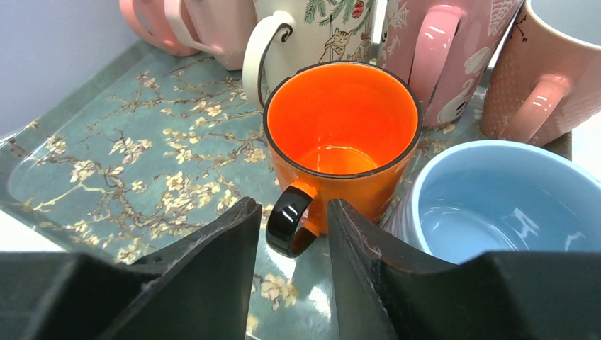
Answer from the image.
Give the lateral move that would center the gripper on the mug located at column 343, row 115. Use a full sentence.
The lateral shift required before the jaws line up with the mug located at column 343, row 115 is 1.4 inches to the right.
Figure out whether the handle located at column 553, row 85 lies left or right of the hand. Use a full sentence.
To center on the handle located at column 553, row 85, the arm must translate right.
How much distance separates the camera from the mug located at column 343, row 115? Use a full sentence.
As far as I can tell, the mug located at column 343, row 115 is 8.6 inches from the camera.
